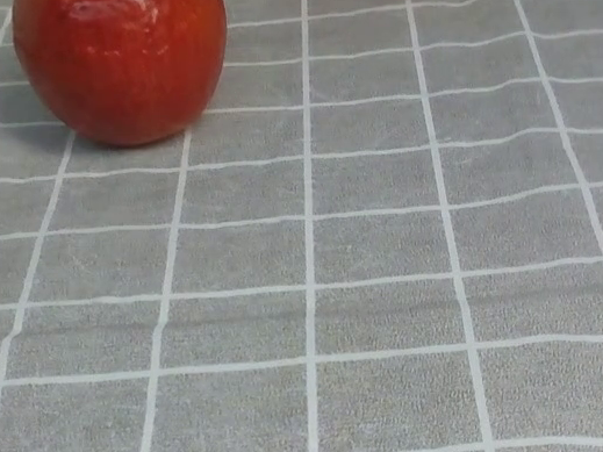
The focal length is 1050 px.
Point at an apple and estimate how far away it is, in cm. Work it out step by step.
Position in the image: (120, 7)
Endpoints: (13, 40), (225, 40)
Size in the image = 225 − 13 = 212 px
Physical size ≈ 7.9 cm
Distance from the camera = focal length × physical size ÷ size in the image = 1050 × 7.9 ÷ 212 = 39.1 cm
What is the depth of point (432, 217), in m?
0.37
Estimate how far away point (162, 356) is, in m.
0.33
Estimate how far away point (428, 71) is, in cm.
44.6
